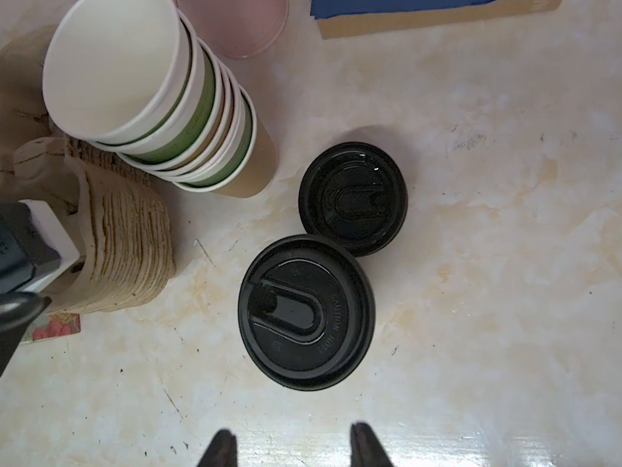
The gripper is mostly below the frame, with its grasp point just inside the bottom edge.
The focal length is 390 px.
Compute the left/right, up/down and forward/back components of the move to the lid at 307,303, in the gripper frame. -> 0.5 cm right, 5.8 cm down, 12.9 cm forward
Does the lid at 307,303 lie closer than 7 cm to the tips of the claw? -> No
